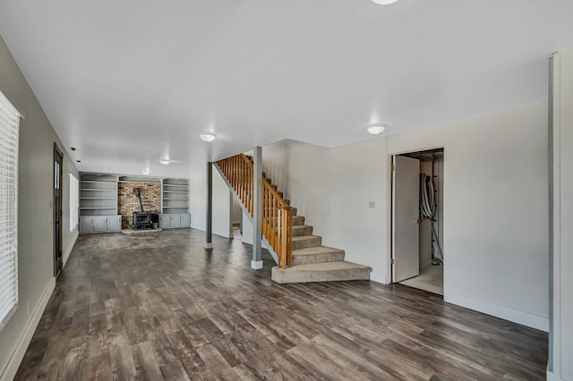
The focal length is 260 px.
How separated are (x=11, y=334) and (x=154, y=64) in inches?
90.5

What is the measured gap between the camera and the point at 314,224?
17.8ft

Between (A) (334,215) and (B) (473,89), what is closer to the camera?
(B) (473,89)

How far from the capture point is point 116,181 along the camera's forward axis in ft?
34.3

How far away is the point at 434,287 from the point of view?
3.96 meters

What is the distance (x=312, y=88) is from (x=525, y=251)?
2.83 m

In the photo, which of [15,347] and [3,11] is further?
[15,347]

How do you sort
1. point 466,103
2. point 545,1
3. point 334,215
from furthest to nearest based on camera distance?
point 334,215 → point 466,103 → point 545,1

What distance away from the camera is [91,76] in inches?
84.0

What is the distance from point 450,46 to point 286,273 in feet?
11.5

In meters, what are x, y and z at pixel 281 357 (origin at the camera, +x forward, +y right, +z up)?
(2.19, -0.04, -1.40)

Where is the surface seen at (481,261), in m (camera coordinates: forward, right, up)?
(3.10, 2.31, -0.85)

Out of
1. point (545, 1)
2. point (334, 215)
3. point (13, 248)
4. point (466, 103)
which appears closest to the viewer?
point (545, 1)

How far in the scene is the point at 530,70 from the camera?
2.01 metres

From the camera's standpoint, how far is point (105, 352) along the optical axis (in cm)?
224

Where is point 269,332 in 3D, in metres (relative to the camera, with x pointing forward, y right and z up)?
(2.60, -0.17, -1.41)

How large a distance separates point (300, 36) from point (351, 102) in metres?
1.22

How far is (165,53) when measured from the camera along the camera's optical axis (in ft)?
5.86

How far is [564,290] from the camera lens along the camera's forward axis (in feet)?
5.70

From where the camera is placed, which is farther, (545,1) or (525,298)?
(525,298)

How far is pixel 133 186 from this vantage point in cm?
1107

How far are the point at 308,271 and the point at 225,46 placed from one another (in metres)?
3.43

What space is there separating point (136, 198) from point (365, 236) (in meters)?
10.1
